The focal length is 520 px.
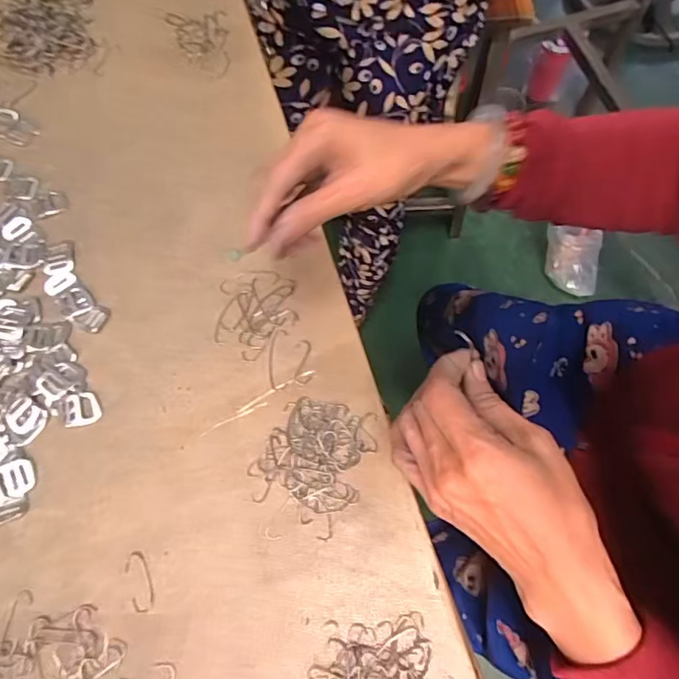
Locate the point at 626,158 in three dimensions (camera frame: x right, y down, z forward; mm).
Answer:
(191, -120, 347)

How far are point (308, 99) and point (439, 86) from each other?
214mm

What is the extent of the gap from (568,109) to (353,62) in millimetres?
1185

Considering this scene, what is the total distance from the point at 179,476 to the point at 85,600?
0.334ft

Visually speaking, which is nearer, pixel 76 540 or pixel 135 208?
pixel 76 540

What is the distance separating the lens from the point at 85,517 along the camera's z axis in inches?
15.32

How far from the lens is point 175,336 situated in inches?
17.28

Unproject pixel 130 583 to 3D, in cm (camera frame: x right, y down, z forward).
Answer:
(-14.8, 17.3, 37.0)

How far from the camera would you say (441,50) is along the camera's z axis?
0.733 metres

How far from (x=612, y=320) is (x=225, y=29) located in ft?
1.668

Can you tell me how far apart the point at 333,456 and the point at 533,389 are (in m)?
0.254

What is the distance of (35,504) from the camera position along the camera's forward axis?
15.47 inches

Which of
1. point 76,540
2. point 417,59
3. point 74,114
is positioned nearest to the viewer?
point 76,540

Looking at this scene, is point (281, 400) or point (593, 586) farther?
point (281, 400)

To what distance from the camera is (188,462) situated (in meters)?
0.402

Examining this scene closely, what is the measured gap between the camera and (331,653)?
0.350 meters

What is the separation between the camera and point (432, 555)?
373mm

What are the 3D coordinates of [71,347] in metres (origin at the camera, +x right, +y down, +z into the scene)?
(-0.224, 0.007, 0.437)

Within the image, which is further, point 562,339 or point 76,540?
point 562,339

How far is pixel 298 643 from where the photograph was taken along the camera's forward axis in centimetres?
35.3

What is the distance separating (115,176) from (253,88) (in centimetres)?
16.3

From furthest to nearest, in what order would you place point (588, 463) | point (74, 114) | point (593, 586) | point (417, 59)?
1. point (417, 59)
2. point (74, 114)
3. point (588, 463)
4. point (593, 586)

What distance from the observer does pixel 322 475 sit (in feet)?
1.285
